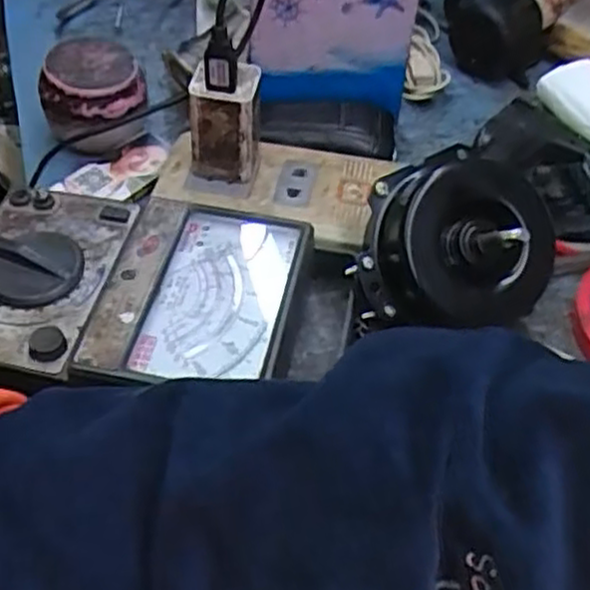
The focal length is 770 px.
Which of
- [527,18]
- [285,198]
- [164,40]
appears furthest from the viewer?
[164,40]

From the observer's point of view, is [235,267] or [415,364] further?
[235,267]

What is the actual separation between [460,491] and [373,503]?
0.022 meters

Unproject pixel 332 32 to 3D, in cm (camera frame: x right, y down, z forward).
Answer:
(2.2, -15.8, 45.5)

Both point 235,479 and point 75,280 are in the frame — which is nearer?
point 235,479

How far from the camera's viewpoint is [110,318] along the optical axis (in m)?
0.350

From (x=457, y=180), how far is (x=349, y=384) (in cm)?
17.4

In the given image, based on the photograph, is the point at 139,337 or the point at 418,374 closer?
the point at 418,374

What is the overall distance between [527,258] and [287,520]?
211mm

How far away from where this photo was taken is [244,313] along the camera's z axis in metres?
0.365

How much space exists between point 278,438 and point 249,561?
1.28 inches

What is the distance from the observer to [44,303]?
36.2 cm

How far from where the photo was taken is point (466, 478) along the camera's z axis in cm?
18.6

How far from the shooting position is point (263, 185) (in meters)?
0.435

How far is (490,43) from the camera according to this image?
0.550 meters

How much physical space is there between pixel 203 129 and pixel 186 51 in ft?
0.397

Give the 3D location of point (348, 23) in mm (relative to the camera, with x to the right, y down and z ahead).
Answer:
(32, -161, 448)

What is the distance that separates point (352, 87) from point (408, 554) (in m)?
0.354

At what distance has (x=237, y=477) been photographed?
20.6 centimetres

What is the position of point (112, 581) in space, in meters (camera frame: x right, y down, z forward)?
(-0.051, 0.080, 0.220)

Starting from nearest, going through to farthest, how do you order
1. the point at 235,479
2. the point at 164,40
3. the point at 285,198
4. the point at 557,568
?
the point at 557,568 → the point at 235,479 → the point at 285,198 → the point at 164,40

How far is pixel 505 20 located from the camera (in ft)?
1.755

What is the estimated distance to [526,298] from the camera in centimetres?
37.1
